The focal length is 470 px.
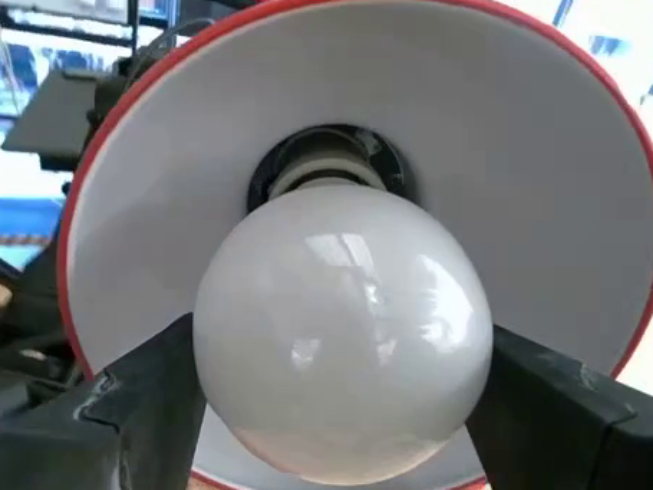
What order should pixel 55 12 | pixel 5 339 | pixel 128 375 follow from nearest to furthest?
pixel 128 375, pixel 5 339, pixel 55 12

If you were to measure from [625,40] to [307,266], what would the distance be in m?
4.339

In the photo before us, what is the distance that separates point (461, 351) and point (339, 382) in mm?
21

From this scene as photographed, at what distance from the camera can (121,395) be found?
6.3 centimetres

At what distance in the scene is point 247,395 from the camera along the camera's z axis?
0.253 feet

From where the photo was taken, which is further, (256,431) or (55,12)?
(55,12)

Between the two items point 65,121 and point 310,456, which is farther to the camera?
point 65,121

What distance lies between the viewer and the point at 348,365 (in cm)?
7.6

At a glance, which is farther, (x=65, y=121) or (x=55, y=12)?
(x=55, y=12)

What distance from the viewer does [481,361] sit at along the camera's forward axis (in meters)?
0.083

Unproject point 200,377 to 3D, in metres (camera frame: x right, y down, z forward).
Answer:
(-0.023, 0.024, 0.083)

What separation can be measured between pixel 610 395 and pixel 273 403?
1.94 inches

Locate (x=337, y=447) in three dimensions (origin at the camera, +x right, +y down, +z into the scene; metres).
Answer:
(0.002, 0.034, 0.077)

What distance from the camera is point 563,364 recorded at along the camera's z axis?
0.257ft

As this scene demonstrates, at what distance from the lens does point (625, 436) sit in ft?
0.189

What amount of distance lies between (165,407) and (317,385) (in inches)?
0.97

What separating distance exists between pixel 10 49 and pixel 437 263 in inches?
116.94

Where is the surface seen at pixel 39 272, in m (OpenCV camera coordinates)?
(-0.219, 0.021, 0.335)

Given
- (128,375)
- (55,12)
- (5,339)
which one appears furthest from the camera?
(55,12)

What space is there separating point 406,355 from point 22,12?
289.4 cm

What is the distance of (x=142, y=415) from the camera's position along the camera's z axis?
0.063m

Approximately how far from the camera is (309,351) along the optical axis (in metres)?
0.076

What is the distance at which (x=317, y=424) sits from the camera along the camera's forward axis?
3.00 inches
